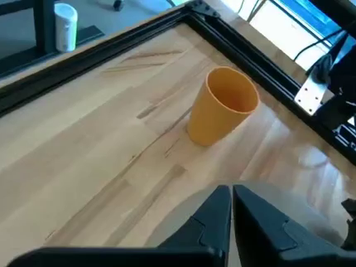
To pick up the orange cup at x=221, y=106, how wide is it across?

About 69 millimetres.

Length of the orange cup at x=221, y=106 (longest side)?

About 118 millimetres.

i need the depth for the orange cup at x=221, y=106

About 327 millimetres.

